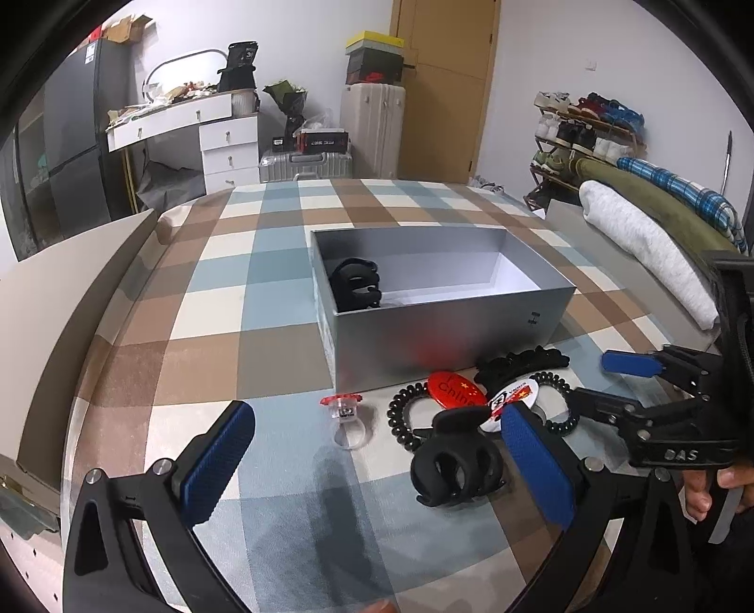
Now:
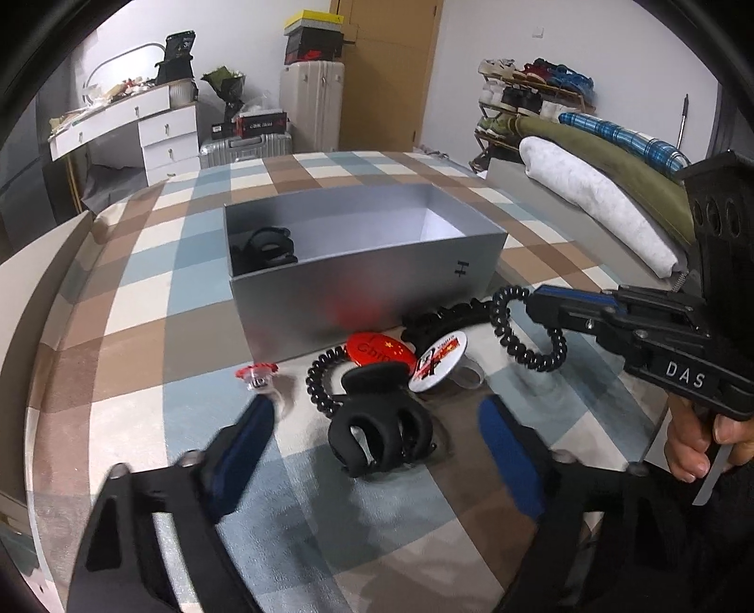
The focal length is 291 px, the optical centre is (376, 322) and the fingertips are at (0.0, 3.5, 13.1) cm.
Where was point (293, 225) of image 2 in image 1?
[378, 259]
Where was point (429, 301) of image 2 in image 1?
[500, 346]
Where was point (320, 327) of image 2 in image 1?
[403, 364]
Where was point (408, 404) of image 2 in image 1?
[486, 445]
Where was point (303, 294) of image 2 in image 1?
[393, 334]
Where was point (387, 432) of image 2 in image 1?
[468, 469]
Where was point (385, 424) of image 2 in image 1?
[467, 462]
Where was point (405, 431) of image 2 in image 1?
[481, 468]
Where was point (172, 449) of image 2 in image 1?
[246, 467]
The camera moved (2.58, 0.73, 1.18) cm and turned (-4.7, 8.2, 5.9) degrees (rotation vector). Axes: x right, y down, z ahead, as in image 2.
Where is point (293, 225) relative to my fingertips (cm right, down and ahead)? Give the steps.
Match in image 1: (378, 259)
Lens distortion: too large to triangulate
Depth by eye ≈ 20.8 cm
Right of the camera ≈ -6.4 cm
Down from the camera ≈ -7.4 cm
Offset = (right, down, depth) − fingertips = (-6.4, -7.4, 20.8) − (0.0, 3.5, 13.1) = (-6.4, -10.9, 7.7) cm
Between the fingers? no
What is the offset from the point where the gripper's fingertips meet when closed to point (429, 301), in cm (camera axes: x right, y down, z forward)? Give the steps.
Match in image 1: (500, 346)
Lens distortion: too large to triangulate
Depth by eye ≈ 19.1 cm
Right of the camera = (x − centre x) × depth ÷ focal length = (429 − 376) × 19.1 ÷ 291 = 3.5 cm
Down from the camera = (y − centre y) × depth ÷ focal length = (301 − 322) × 19.1 ÷ 291 = -1.4 cm
Offset = (right, down, depth) − fingertips = (3.5, -1.4, 19.1) − (0.0, 3.5, 13.1) = (3.5, -4.9, 6.0) cm
Between the fingers? no
